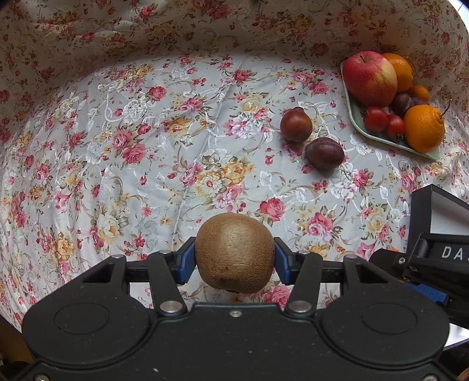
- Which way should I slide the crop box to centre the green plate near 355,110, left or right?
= right
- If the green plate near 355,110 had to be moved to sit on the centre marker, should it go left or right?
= left
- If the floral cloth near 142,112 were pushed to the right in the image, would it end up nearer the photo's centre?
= yes
